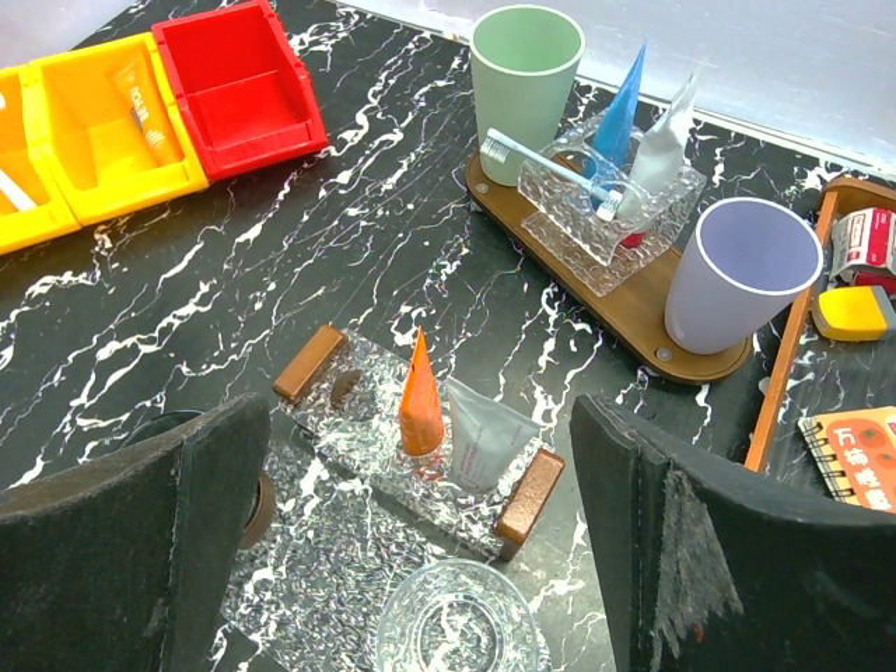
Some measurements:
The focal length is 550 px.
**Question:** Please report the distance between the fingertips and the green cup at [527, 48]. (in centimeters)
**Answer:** 40.2 cm

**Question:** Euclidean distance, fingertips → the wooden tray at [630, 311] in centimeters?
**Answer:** 33.7 cm

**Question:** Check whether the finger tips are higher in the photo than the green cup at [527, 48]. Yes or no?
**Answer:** no

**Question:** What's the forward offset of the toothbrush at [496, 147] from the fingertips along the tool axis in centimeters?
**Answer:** 25.5 cm

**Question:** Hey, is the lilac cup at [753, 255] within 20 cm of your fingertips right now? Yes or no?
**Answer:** no

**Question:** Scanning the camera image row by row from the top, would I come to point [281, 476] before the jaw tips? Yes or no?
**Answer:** no

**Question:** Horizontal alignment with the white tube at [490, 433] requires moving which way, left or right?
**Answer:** right

